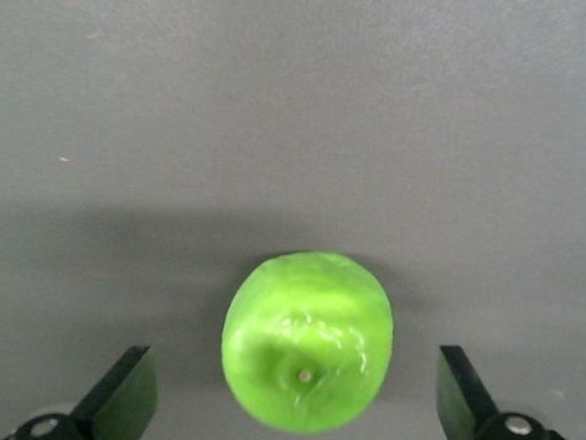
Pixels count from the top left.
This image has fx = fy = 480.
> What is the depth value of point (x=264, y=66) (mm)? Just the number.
232
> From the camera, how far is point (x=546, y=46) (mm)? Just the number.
221
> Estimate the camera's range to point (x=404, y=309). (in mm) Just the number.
251
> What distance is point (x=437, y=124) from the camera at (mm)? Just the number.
232
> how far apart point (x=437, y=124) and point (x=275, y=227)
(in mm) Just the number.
96
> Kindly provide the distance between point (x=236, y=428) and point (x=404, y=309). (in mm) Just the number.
113
